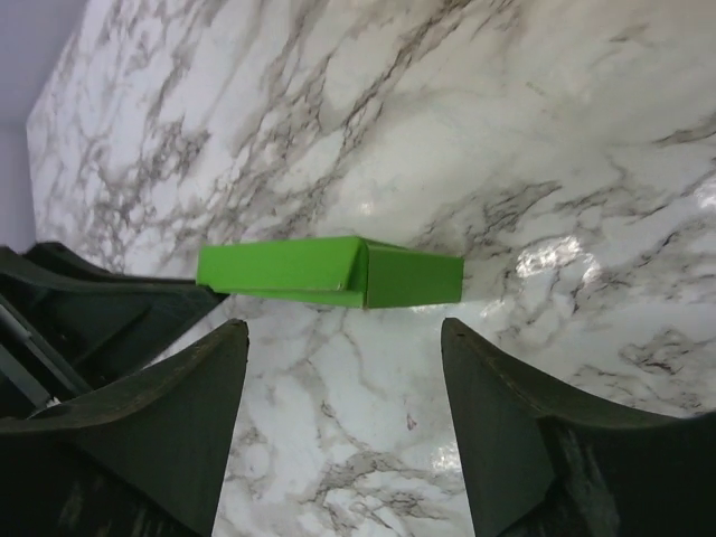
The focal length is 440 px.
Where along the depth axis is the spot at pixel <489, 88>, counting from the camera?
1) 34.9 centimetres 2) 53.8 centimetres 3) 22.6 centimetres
3

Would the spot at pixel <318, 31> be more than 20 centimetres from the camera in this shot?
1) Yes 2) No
1

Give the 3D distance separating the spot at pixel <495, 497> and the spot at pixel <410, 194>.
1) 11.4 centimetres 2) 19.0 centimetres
2

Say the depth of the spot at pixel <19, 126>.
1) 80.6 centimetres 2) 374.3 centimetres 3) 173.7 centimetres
1

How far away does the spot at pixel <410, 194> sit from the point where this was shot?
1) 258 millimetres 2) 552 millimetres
1

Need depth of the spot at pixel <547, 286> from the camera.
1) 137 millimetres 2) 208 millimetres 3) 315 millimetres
2

